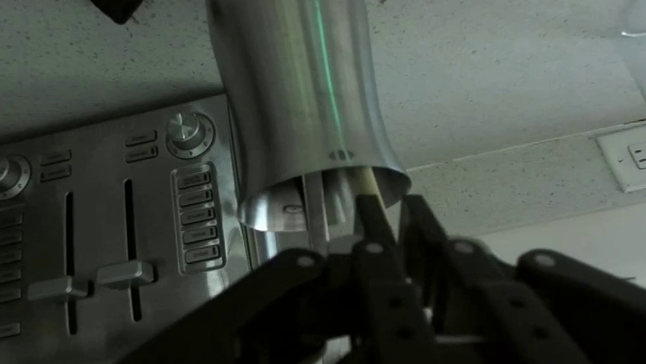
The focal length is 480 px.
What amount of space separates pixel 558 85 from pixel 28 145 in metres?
0.491

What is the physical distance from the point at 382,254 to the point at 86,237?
283mm

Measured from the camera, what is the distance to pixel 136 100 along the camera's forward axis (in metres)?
0.378

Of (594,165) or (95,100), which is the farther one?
(594,165)

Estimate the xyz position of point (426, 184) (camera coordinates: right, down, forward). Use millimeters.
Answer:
(132, 4, 630)

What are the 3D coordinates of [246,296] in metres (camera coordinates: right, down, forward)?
(-0.017, 0.025, 0.104)

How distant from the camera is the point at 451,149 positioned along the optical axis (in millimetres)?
603

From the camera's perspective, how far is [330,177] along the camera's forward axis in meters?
0.220

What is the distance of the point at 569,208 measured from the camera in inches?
24.22

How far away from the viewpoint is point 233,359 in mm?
89

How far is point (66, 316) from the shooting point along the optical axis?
326 millimetres

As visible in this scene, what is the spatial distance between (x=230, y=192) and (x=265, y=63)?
150mm

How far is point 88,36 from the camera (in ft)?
0.993

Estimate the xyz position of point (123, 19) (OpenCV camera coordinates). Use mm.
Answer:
(-112, -91, 265)

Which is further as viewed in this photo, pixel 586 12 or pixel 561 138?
pixel 561 138

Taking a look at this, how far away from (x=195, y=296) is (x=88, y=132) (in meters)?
0.158

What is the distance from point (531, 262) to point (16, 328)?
1.120 feet

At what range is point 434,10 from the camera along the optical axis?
0.350m

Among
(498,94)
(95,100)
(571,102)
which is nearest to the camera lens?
(95,100)

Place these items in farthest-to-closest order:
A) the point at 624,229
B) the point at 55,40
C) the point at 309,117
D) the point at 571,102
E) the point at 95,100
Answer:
the point at 624,229 > the point at 571,102 > the point at 95,100 > the point at 55,40 > the point at 309,117

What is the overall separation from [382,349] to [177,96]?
13.46 inches

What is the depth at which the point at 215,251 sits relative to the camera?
0.330 meters

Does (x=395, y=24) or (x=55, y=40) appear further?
(x=395, y=24)
